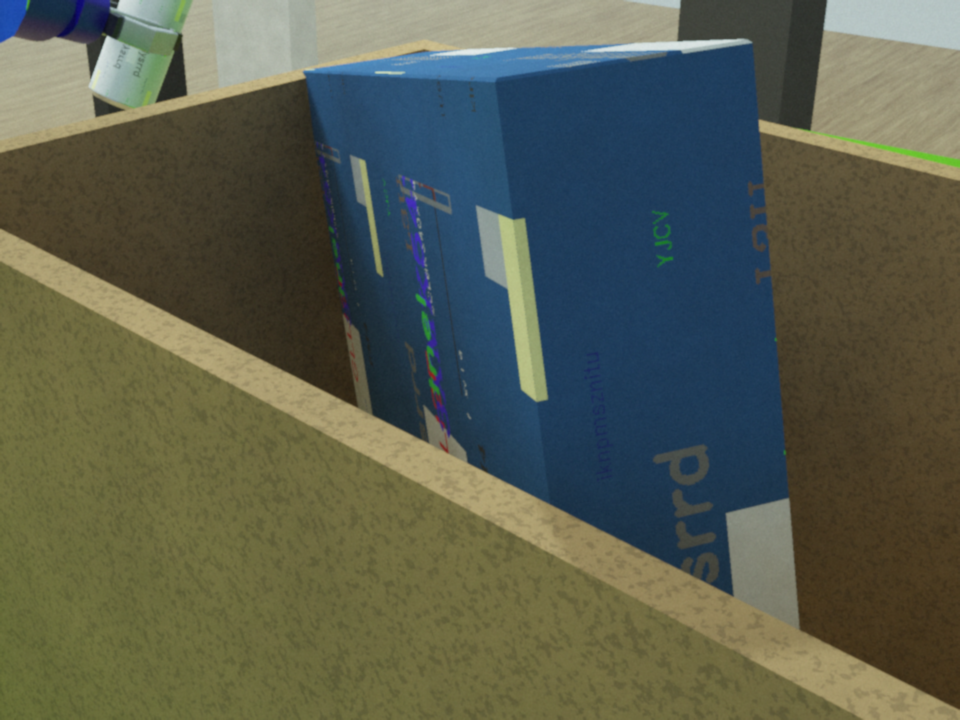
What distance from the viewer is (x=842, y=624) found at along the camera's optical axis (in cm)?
51.6

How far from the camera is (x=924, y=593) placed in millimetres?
485

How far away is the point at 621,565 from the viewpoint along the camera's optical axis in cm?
23.5

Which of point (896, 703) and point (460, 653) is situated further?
point (460, 653)

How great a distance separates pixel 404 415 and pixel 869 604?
0.198 m

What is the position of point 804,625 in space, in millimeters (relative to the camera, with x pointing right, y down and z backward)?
(131, 108, -530)

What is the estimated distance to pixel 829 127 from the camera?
3.935 metres

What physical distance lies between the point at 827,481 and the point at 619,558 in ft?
0.927

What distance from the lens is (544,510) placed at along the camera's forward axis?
251 mm

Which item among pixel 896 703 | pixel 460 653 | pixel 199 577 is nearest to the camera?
pixel 896 703

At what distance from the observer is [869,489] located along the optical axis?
0.486 meters

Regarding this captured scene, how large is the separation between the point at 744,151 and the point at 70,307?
175mm

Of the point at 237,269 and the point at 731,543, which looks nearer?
the point at 731,543

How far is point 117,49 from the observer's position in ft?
3.459

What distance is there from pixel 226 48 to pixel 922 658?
142.07 inches

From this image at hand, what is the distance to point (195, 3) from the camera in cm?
538.5

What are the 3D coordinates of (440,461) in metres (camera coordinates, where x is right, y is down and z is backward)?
(-0.008, 0.021, -0.266)
